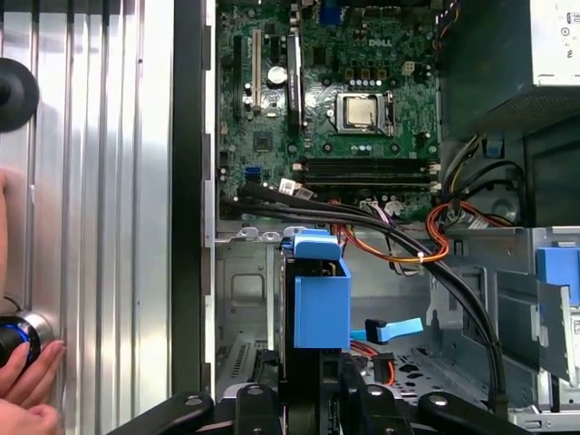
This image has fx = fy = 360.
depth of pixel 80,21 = 410 millimetres
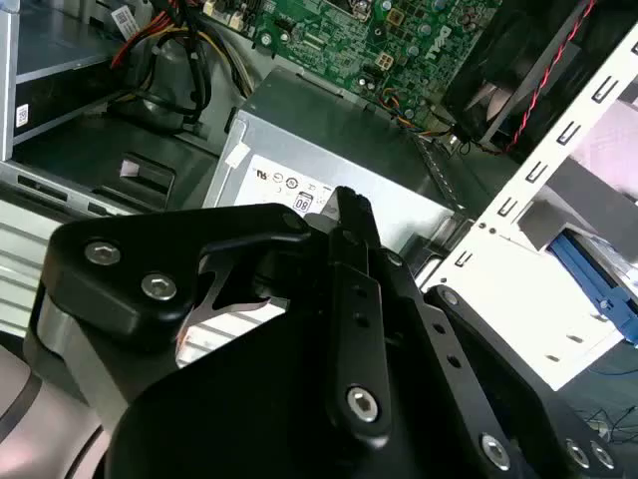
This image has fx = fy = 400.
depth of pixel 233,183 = 220 millimetres
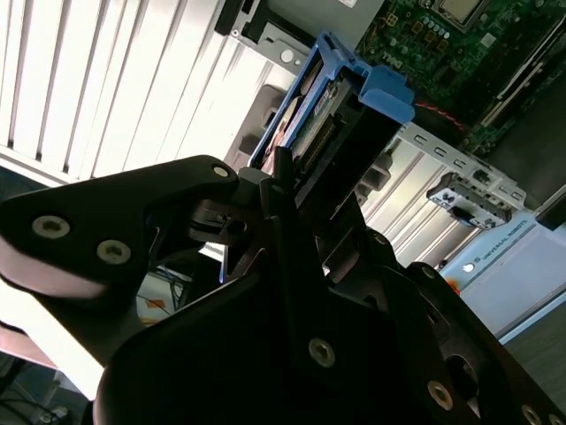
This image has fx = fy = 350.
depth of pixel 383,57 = 402 millimetres
